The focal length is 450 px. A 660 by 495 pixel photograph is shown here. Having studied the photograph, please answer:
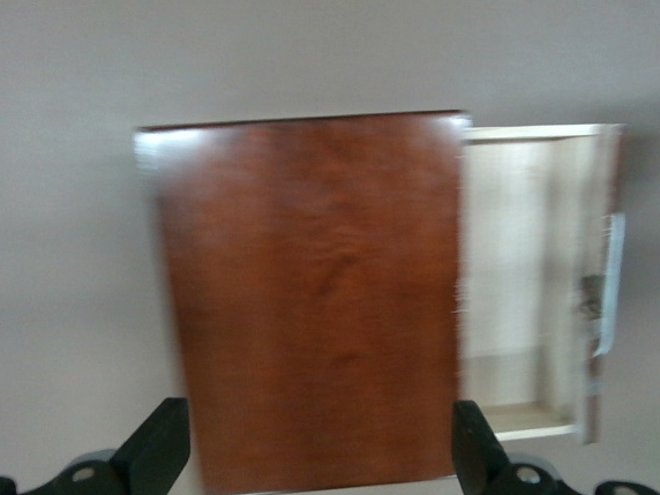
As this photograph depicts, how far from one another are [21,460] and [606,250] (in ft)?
2.649

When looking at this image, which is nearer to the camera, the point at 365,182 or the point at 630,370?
the point at 365,182

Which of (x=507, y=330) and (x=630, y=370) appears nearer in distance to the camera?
(x=507, y=330)

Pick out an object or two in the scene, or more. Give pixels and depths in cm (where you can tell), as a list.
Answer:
- handle [610,284]
- open drawer [535,278]: 49.0 cm

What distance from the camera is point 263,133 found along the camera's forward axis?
1.170 feet

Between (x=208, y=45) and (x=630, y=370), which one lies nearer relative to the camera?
(x=208, y=45)

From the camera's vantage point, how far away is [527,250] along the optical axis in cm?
48.6

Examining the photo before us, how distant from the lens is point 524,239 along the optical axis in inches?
19.03

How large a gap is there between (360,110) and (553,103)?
247mm

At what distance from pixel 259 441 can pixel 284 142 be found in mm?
271

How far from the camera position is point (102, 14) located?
535mm

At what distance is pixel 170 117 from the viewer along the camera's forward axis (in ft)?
1.836

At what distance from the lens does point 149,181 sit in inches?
14.33

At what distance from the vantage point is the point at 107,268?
599mm

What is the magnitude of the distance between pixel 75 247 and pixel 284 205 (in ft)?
1.217

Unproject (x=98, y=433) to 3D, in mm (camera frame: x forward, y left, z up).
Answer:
(648, 332, -267)

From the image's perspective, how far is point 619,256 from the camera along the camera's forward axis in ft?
1.972

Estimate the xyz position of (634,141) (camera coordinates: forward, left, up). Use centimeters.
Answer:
(56.9, -40.0, 14.0)
